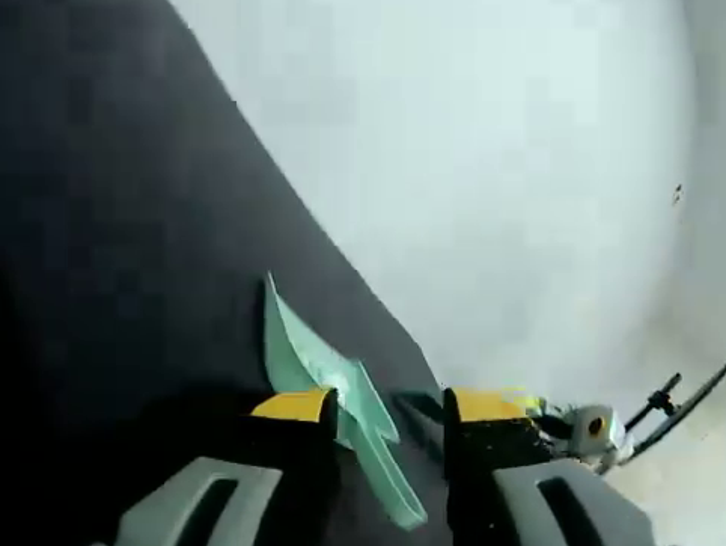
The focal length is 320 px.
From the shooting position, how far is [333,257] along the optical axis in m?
0.62

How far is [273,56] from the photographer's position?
47.8cm

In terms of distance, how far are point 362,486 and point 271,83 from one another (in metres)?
0.62

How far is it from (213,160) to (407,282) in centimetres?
64.9

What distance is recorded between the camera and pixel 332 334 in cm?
35.0

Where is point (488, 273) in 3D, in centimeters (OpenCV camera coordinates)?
(38.1, 0.6, 91.8)

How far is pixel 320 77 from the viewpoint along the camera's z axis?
524 mm

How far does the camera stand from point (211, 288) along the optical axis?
18.2cm

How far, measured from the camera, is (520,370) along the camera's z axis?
4.381ft

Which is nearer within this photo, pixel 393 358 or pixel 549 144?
pixel 393 358

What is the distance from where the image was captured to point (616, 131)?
0.73 m

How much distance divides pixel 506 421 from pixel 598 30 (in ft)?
3.47

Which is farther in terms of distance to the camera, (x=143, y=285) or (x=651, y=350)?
(x=651, y=350)

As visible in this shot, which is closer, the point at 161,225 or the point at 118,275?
the point at 118,275

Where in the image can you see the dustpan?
[372, 421]

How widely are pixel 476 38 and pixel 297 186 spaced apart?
0.51 m

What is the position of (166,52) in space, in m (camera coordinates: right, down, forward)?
(-0.252, -0.261, 0.266)

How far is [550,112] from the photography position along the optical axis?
25.83 inches
